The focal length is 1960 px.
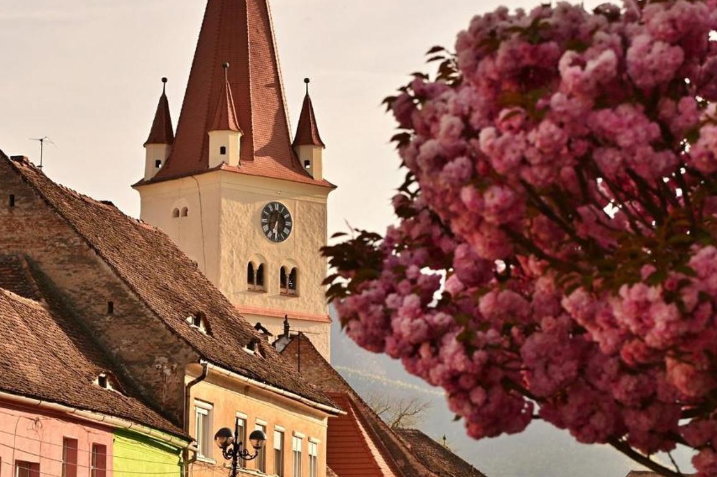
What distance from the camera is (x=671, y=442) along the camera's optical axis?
961 cm

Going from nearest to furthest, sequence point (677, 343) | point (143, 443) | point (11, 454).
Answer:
1. point (677, 343)
2. point (11, 454)
3. point (143, 443)

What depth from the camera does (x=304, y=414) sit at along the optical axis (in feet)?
187

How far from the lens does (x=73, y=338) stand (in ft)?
156

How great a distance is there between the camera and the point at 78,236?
161ft

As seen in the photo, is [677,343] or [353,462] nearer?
[677,343]

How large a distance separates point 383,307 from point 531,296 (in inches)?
30.6

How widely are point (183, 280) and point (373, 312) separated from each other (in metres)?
47.1

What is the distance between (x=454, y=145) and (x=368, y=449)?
59.6 metres

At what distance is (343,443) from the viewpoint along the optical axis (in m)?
68.6

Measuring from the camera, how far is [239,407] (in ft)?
169

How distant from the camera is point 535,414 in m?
9.83

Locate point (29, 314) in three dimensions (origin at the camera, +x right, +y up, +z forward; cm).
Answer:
(-766, -178, 4541)

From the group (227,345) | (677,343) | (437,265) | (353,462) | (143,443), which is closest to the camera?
(677,343)

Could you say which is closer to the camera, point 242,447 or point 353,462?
point 242,447

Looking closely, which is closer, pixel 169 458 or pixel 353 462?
pixel 169 458

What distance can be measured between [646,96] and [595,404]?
1571 millimetres

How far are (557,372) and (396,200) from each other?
1474 mm

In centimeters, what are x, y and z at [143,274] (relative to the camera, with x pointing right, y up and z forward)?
(-574, -96, 5220)

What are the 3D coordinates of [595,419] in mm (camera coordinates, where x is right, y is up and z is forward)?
(1146, -878, 9504)

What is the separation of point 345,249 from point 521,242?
50.8 inches

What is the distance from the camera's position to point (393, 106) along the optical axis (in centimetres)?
992

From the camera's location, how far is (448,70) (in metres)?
9.84
